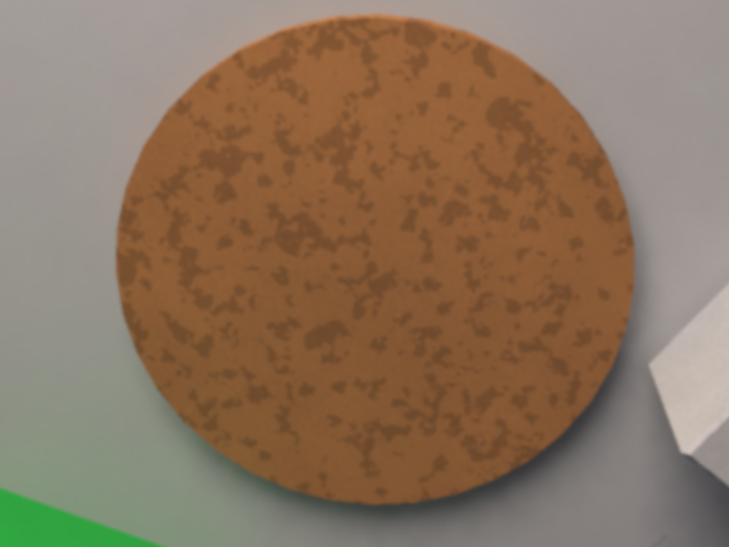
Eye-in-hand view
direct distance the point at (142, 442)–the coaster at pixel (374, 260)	56 mm
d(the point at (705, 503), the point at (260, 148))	102 mm
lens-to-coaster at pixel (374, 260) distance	196 mm
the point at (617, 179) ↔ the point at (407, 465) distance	62 mm
